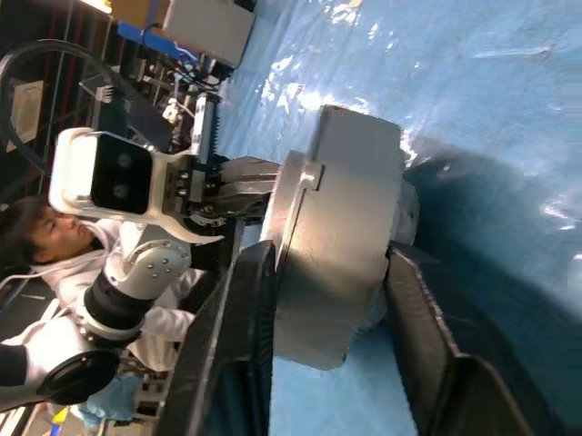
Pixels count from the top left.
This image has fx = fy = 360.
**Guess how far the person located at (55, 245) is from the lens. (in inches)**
approximately 37.2 inches

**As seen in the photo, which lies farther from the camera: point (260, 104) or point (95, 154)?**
point (260, 104)

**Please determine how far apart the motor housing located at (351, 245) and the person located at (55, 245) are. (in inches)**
approximately 41.8 inches

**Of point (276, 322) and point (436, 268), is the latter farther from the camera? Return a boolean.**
false

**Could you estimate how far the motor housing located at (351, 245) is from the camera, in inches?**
approximately 3.5 inches

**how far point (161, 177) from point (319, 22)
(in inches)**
approximately 9.0 inches

